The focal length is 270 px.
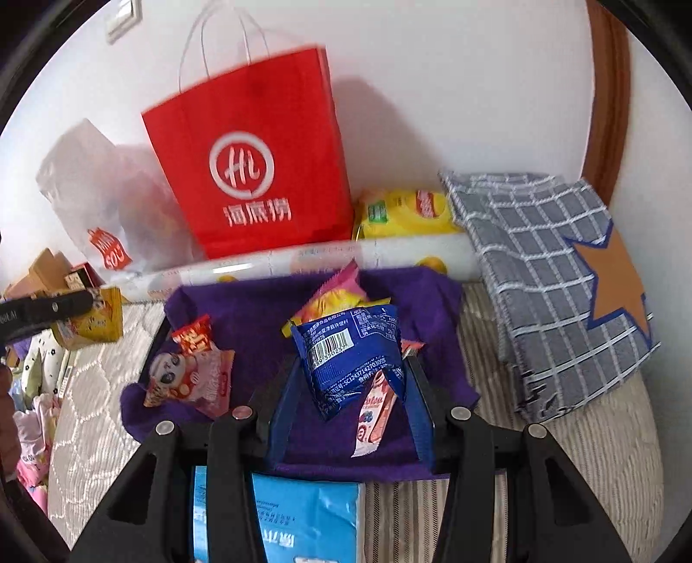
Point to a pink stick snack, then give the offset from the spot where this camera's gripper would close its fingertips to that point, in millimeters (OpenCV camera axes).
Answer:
(374, 412), offset (17, 53, 60)

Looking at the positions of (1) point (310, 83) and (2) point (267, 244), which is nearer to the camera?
(1) point (310, 83)

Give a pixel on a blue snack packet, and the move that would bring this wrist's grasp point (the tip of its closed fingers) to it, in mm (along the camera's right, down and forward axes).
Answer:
(350, 351), offset (-1, -13, -21)

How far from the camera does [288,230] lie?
326 mm

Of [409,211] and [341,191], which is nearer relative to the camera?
[341,191]

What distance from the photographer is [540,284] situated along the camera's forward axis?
236 mm

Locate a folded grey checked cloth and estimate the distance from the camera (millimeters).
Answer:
(554, 269), 246 millimeters

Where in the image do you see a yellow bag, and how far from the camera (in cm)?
(407, 212), 35.0 cm

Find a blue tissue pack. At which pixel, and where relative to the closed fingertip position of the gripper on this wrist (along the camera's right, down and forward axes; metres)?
(303,520), offset (-0.030, 0.101, -0.011)

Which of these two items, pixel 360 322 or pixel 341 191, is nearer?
pixel 360 322

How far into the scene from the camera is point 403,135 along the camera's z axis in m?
0.34

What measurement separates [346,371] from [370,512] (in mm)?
155

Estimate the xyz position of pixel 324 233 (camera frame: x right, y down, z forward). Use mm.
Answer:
(-34, -76, 327)

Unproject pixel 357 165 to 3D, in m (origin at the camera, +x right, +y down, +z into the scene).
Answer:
(0.010, -0.197, 0.376)

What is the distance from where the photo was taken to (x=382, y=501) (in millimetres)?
166

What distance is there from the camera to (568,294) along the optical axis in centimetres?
22.9

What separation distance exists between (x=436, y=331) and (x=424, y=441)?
6.94 inches

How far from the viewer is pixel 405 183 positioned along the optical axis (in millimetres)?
393

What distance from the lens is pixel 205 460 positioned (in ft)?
0.20

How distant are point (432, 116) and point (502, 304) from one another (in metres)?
0.28

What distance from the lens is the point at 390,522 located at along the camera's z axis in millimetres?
152

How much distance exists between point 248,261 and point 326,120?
18.6 centimetres
